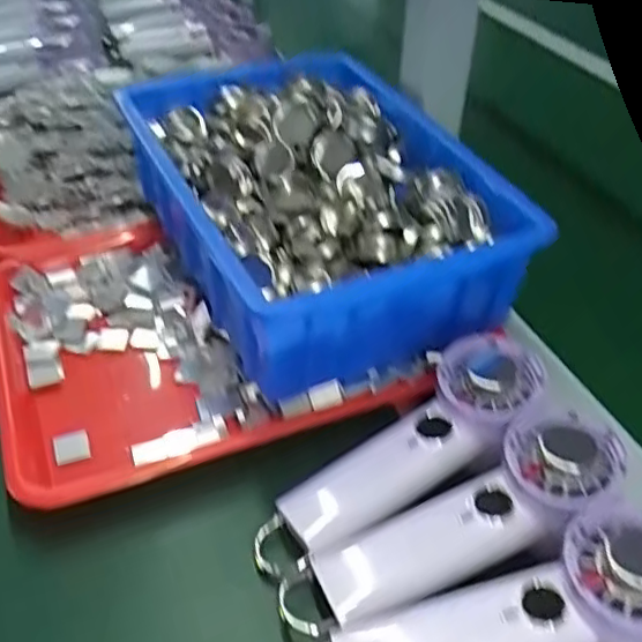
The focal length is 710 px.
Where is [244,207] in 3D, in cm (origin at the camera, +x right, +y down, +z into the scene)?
(-5.2, -7.7, 48.0)

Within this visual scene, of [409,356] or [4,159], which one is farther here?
[4,159]

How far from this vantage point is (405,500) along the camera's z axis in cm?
38.8

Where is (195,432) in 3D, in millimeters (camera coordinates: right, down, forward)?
(-79, 70, 448)

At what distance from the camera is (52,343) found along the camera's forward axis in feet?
1.61

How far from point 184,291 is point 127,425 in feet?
0.34

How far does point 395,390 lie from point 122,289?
217 mm

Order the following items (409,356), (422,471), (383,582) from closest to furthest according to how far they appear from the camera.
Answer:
(383,582), (422,471), (409,356)

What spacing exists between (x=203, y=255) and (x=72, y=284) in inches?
5.19

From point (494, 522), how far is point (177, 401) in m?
0.22

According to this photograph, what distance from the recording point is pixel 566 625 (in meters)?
0.33

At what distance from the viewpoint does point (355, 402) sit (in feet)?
1.44

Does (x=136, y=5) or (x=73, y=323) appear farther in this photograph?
(x=136, y=5)

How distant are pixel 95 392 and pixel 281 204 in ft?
0.58

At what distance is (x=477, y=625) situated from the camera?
1.088ft

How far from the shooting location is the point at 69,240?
55.3 centimetres

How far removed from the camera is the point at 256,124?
20.00 inches

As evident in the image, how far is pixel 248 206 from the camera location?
0.48 metres

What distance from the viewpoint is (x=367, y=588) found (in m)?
0.36

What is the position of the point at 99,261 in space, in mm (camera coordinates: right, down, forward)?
(-167, -45, 536)

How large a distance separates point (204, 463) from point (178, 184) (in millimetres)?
191

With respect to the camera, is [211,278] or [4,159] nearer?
[211,278]

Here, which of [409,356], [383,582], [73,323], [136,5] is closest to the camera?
[383,582]
